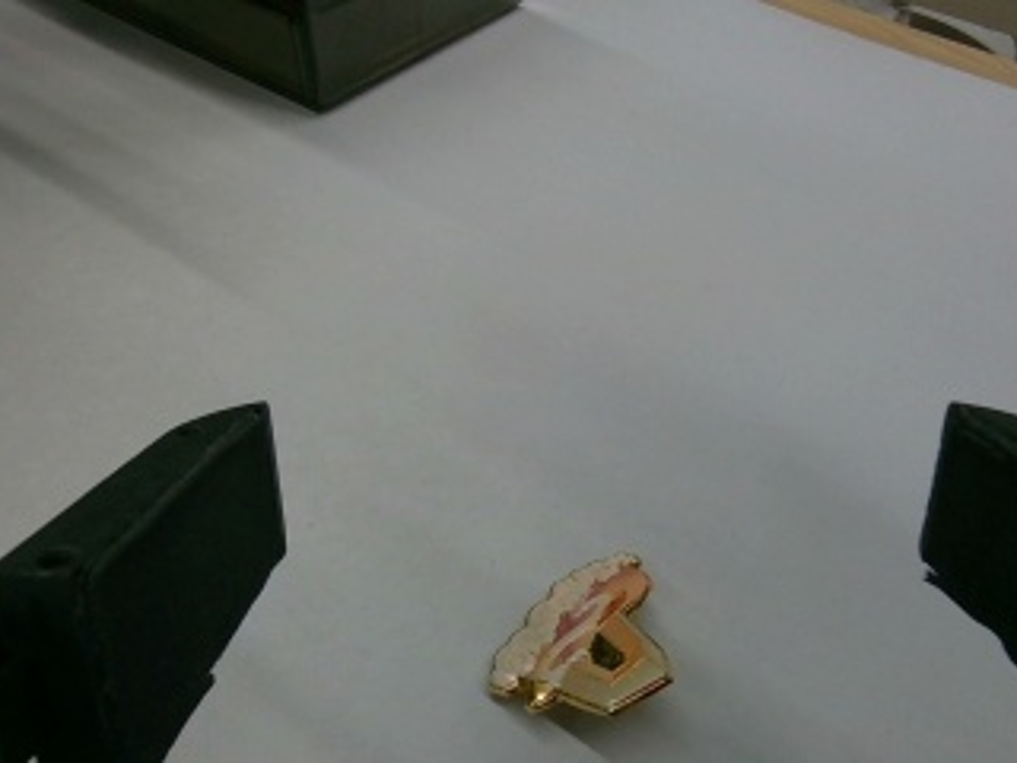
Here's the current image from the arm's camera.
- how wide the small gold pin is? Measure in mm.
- Width-wise, the small gold pin comes in at 27 millimeters.
